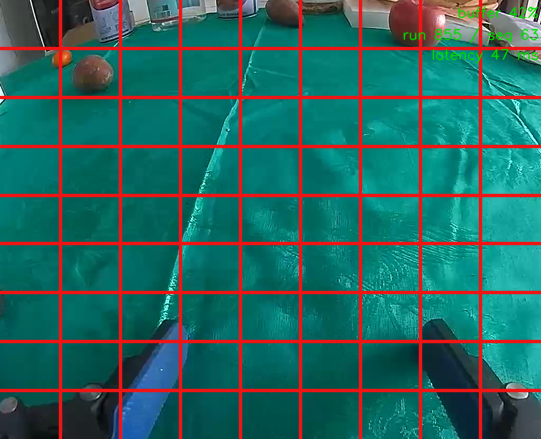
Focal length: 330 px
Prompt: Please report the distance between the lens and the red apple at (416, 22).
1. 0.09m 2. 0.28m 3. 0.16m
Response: 2.

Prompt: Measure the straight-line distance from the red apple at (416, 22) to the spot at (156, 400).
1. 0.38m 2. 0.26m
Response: 1.

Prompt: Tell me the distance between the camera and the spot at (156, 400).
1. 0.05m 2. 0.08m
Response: 2.

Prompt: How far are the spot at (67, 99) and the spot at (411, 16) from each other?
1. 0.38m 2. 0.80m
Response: 1.

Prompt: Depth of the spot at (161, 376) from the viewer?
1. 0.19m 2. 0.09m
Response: 2.

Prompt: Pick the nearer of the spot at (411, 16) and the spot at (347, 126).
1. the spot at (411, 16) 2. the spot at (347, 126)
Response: 2.

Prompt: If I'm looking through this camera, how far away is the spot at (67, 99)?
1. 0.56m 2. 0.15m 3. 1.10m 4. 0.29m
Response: 4.

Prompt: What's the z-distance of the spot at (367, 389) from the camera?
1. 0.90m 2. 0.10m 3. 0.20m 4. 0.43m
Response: 2.

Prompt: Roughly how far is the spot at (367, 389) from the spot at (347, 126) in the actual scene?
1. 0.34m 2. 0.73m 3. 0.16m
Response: 3.

